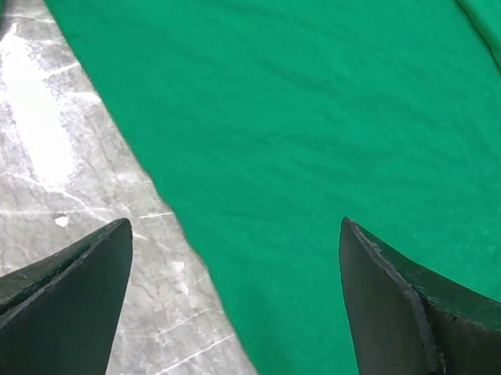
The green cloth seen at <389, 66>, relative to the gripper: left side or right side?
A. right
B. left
A.
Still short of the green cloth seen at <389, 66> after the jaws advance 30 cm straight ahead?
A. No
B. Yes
A.
